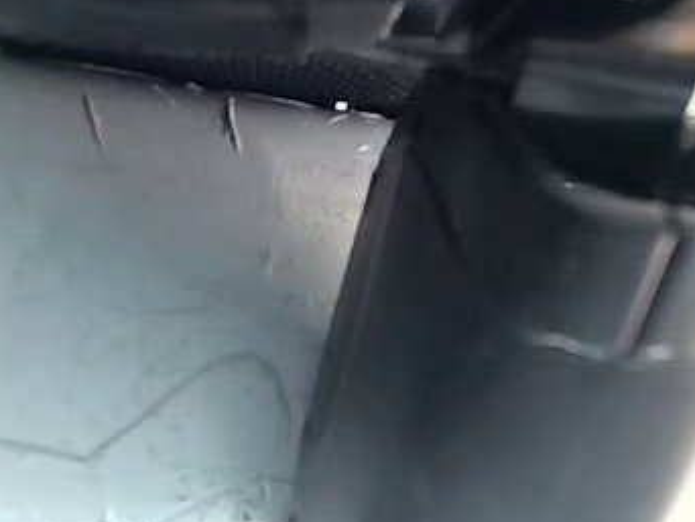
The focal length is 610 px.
Please tell me the depth of pixel (196,311) as seen from the camera. Answer in m. No need to be exact.
Answer: 0.08
From where this photo was taken, how far away is pixel (145,289) (m)? No need to be exact.
Answer: 0.08
What's the as-the-crow-flies distance from pixel (466,447) to pixel (104,216) (m)? No need to be exact.
Answer: 0.05
What's the depth to pixel (466,447) (m)? No need to be exact.
Answer: 0.06
Is it more than 0.04 meters from the camera to pixel (659,443)?
Answer: yes
Estimate the true distance between pixel (145,289) and pixel (31,114). Answer in m. No need to be exact.
Answer: 0.03
